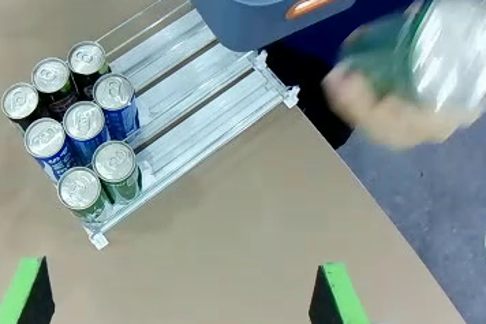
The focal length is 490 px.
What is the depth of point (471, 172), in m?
1.653
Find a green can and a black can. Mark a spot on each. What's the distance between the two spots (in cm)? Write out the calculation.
Green can: pixel (79, 187), depth ≈ 56.8 cm
Black can: pixel (52, 75), depth ≈ 63.7 cm
Difference in the image plane ≈ 15.0 cm
Depth difference = 63.7 - 56.8 = 6.9 cm
Distance = sqrt(difference in the image plane^2 + depth difference^2) = sqrt(15.0^2 + 6.9^2) = 16.5 cm
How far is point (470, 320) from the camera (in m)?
1.484
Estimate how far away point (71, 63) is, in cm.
64.4
